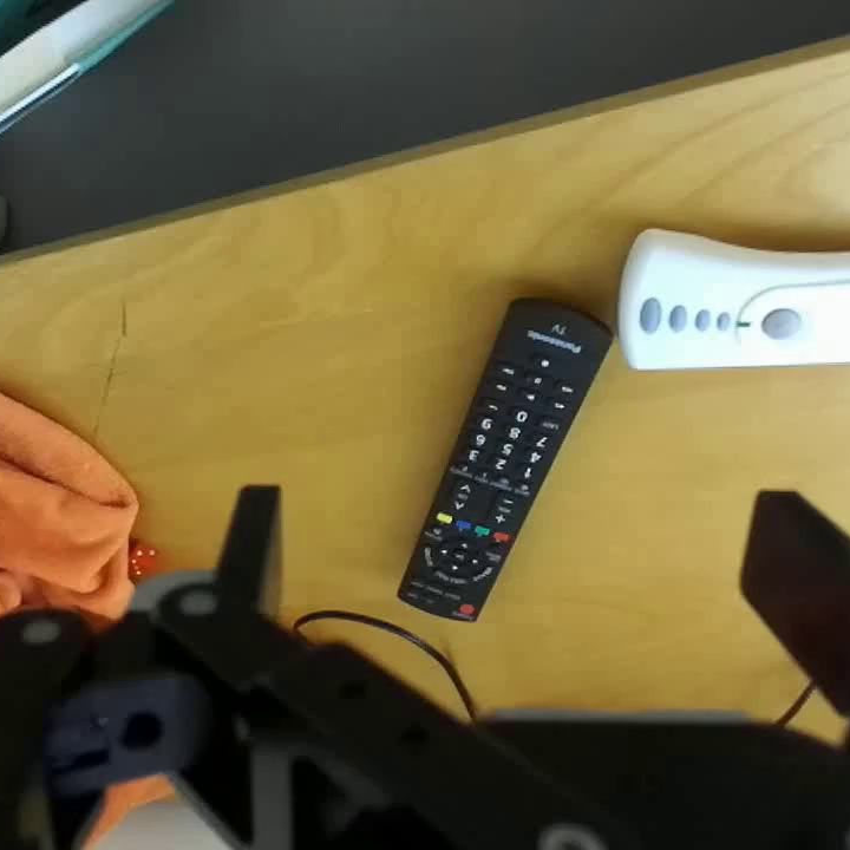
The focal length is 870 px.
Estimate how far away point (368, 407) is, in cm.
46.8
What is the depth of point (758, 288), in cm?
35.6
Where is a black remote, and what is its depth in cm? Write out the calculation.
Location: (504, 461)
Edges: (457, 441), (544, 479)
Size in the image = sqrt((544 - 457)**2 + (479 - 441)**2) = 95 px
Actual size ~ 4.8 cm
Depth = focal length * actual size / size in the image = 870 * 4.8 / 95 = 44.0 cm
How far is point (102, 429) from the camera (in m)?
0.518
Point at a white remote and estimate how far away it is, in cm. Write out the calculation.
Location: (788, 300)
Edges: (790, 252), (790, 366)
Size in the image = 366 - 252 = 114 px
Actual size ~ 4.8 cm
Depth = focal length * actual size / size in the image = 870 * 4.8 / 114 = 36.6 cm
